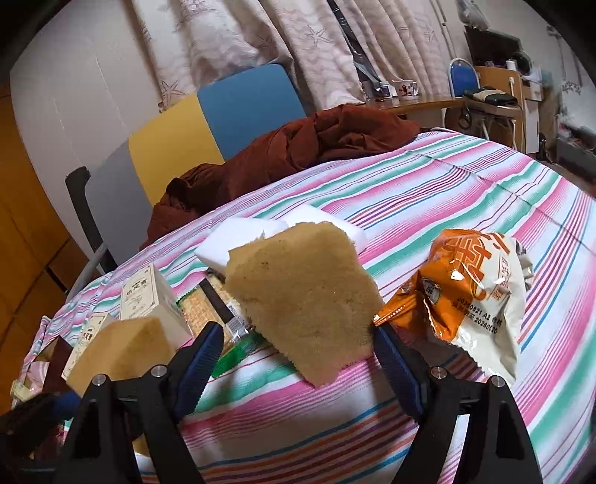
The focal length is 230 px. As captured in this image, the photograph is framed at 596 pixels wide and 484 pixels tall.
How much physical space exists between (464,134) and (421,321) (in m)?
0.481

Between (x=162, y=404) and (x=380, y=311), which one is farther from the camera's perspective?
(x=380, y=311)

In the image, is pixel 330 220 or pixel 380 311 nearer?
pixel 380 311

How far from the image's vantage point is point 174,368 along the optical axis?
7.0 cm

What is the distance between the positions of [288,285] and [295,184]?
291mm

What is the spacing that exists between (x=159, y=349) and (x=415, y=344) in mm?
150

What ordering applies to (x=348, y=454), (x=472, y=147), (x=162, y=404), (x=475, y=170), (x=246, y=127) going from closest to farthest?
(x=162, y=404) → (x=348, y=454) → (x=475, y=170) → (x=472, y=147) → (x=246, y=127)

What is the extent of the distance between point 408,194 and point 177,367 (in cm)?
27.0

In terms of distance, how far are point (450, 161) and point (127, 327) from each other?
422 mm

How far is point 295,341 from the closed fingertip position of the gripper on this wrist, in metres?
0.029

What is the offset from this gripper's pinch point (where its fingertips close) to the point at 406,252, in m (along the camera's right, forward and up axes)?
(0.091, 0.047, 0.044)

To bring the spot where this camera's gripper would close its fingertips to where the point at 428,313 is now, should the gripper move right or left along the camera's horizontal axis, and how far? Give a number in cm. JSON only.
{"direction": "right", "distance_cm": 5.9}

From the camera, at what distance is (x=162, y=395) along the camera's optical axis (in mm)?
55

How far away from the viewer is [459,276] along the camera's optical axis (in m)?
0.083

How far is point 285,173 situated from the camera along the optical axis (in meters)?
0.410

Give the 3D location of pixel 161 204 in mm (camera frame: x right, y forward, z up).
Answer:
(-414, 599, 175)

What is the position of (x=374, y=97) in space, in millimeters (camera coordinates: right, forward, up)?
(399, 903, 839)

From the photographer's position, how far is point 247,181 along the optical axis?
0.451 m

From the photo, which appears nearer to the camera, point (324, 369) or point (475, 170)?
point (324, 369)

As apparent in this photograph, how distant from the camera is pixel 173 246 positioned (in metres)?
0.351

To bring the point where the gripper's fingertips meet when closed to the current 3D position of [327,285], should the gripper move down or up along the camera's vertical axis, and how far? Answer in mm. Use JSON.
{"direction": "up", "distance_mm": 26}

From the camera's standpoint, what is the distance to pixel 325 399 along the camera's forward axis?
0.113 metres

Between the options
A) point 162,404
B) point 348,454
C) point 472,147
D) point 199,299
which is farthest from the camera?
point 472,147

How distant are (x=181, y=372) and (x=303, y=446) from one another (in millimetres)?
78

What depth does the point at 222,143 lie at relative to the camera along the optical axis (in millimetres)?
776

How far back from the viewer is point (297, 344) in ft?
0.330

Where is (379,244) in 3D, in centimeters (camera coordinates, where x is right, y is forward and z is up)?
(7.4, 19.5, 1.5)
